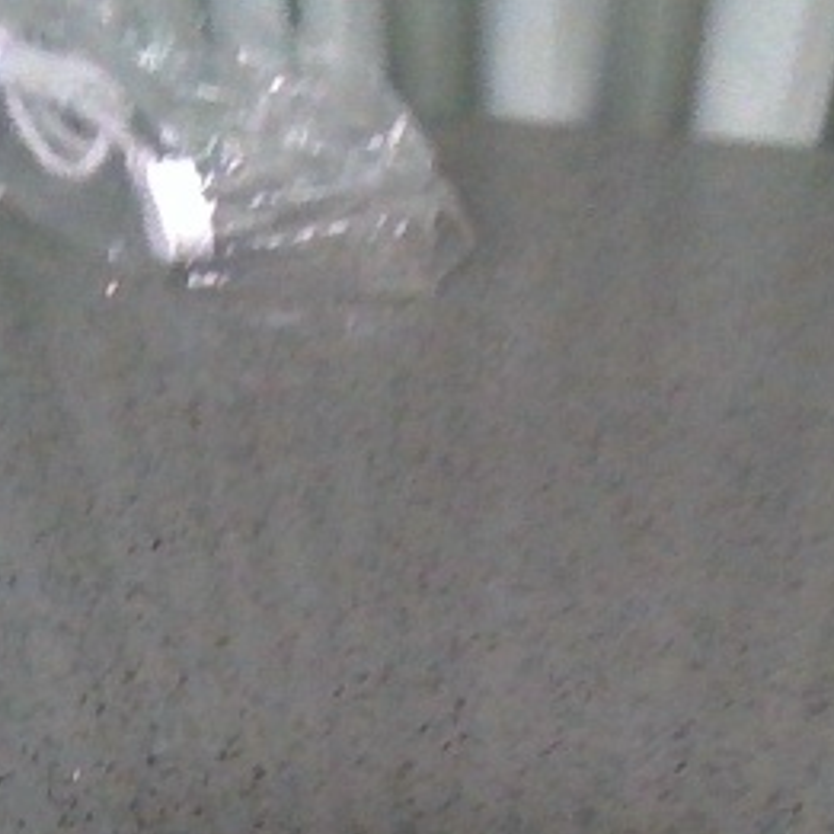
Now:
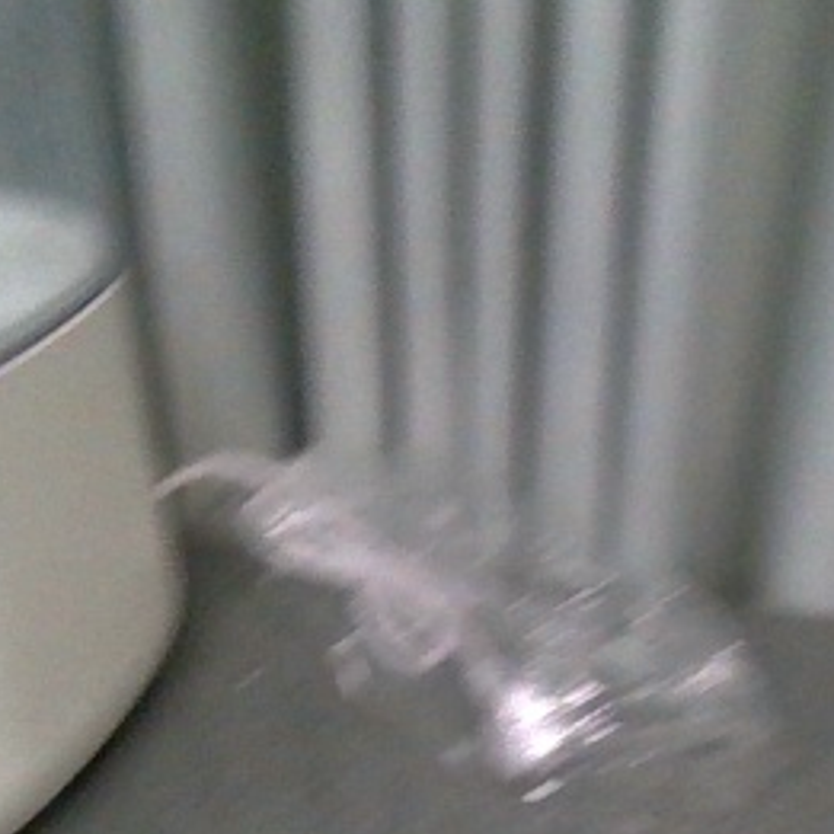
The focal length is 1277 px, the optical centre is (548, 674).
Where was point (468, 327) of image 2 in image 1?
out of view
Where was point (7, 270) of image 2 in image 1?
out of view
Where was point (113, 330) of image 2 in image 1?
out of view
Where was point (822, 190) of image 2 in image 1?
out of view
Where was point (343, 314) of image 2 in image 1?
out of view
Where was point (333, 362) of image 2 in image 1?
out of view
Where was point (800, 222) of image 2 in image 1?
out of view
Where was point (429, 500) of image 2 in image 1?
out of view
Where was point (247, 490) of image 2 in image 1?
out of view
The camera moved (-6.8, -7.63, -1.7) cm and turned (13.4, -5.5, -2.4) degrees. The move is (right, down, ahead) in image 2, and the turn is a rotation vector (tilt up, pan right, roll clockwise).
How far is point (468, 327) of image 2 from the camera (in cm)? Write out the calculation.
In image 1: out of view, so can't triangulate
Depth by eye ~ 52.6 cm
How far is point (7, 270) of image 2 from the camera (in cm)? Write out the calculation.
In image 1: out of view, so can't triangulate
Depth by eye ~ 39.6 cm
